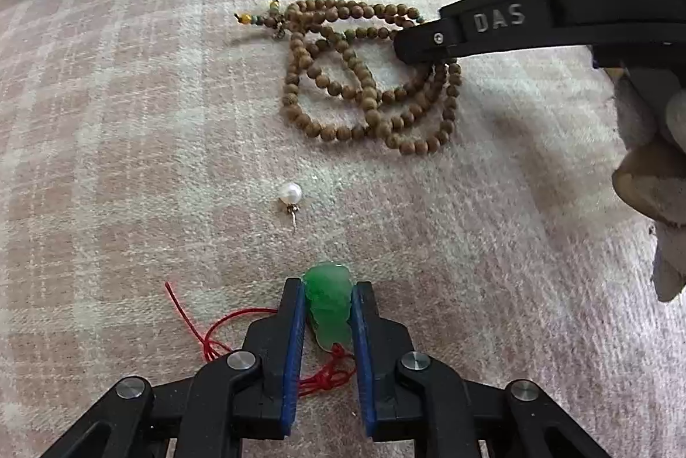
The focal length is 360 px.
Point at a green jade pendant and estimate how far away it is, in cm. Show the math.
Position in the image: (328, 286)
Endpoints: (326, 349), (327, 262)
Size in pixels = sqrt((327 - 326)^2 + (349 - 262)^2) = 87 px
Actual size: about 3.0 cm
Distance = focal length * actual size / size in pixels = 360 * 3.0 / 87 = 12.4 cm
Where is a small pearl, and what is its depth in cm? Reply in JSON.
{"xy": [289, 193], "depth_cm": 13.6}
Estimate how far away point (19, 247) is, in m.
0.111
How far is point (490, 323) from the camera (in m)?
0.124
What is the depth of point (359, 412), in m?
0.108
